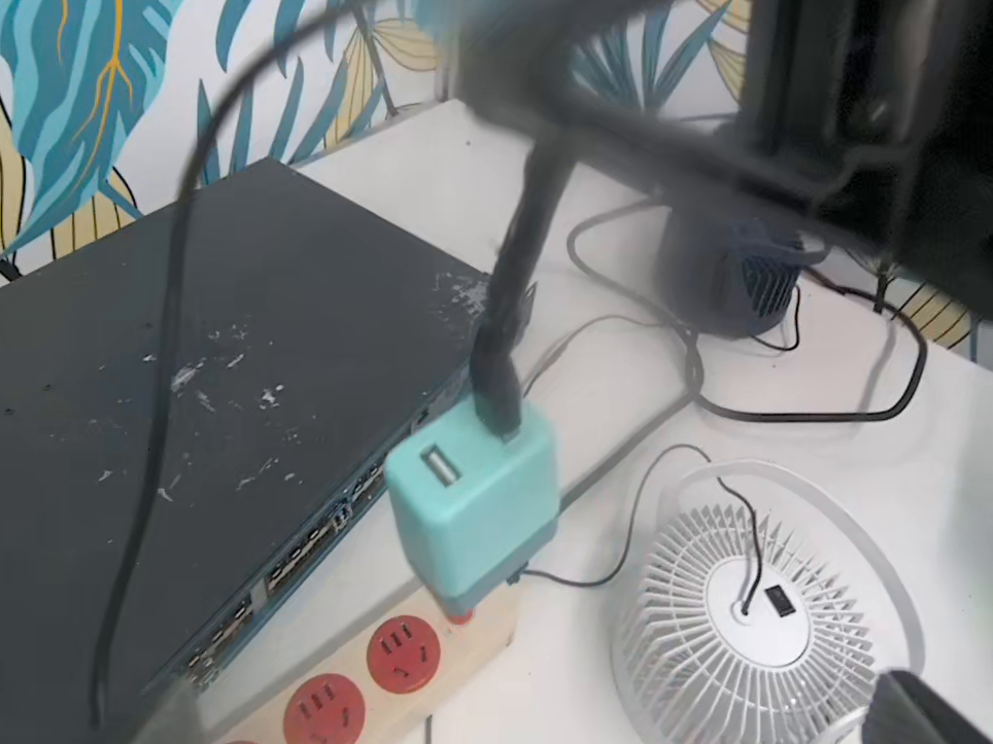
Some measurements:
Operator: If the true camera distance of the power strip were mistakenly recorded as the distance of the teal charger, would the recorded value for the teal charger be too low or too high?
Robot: too high
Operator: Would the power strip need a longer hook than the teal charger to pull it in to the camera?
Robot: yes
